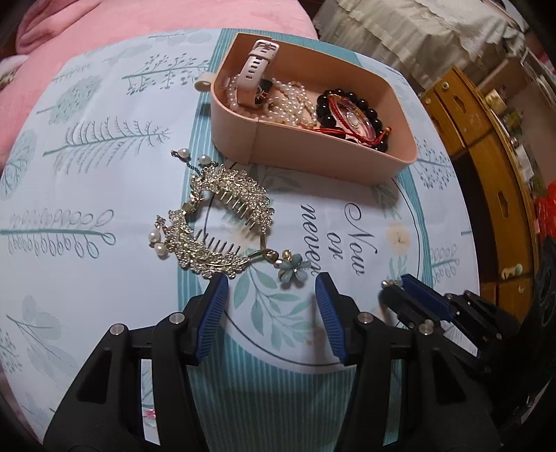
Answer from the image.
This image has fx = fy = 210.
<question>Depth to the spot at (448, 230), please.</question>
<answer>~19.7cm.</answer>
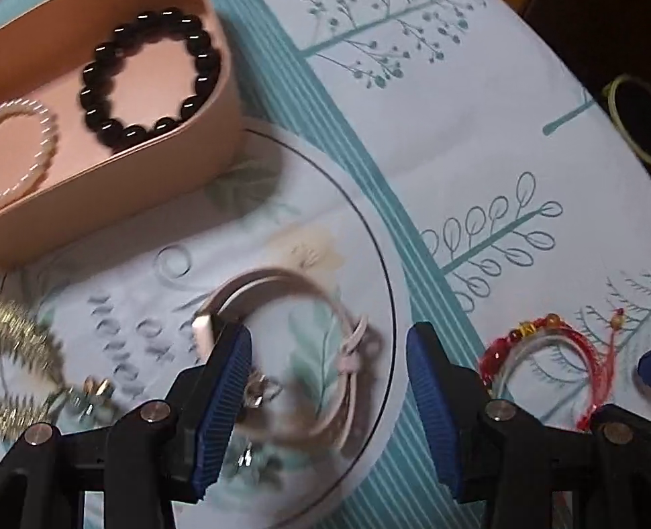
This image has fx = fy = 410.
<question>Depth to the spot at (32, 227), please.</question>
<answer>~14.4cm.</answer>
